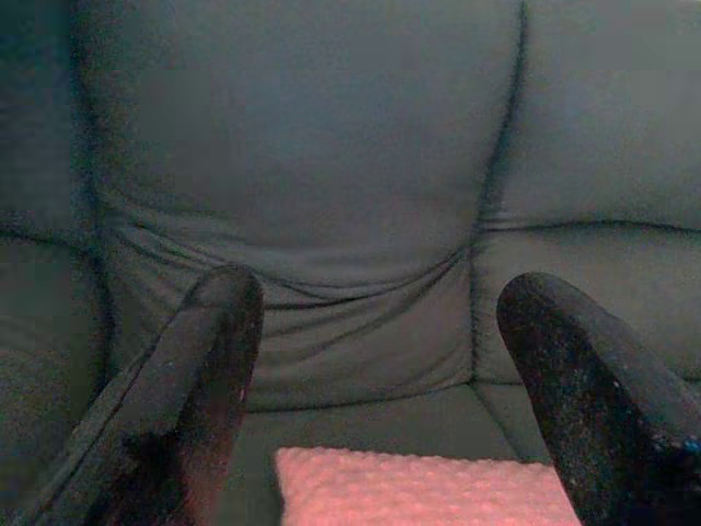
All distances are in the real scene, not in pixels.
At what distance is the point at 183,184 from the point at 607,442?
0.483 meters

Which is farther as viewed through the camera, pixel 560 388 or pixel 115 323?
pixel 115 323

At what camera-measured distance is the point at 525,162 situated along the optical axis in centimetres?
62.0

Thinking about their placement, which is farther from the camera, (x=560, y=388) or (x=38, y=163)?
(x=38, y=163)

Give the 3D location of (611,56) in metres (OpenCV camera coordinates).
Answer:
(0.336, -0.282, 0.594)

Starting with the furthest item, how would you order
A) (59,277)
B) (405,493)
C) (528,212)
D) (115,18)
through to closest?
(528,212) > (59,277) > (115,18) > (405,493)

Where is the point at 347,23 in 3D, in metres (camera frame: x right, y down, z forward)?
(-0.015, -0.257, 0.468)

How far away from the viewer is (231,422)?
7.9cm

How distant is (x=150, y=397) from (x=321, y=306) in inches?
19.17

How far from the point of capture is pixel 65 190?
20.31 inches

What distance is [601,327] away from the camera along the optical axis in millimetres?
75

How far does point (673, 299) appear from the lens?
2.322ft

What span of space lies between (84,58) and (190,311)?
525 millimetres

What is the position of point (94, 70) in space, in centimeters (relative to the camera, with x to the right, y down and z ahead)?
(-28.4, -20.7, 46.3)

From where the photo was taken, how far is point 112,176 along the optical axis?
490mm

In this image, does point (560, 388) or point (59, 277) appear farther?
point (59, 277)

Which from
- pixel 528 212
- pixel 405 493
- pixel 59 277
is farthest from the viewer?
pixel 528 212

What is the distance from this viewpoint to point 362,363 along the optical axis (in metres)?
0.572

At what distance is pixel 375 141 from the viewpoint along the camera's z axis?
19.68 inches

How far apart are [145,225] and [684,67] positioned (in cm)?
73.8

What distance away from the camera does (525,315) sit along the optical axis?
0.093 metres

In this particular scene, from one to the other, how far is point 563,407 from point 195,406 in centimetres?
6.0

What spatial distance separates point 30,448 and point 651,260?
32.88 inches
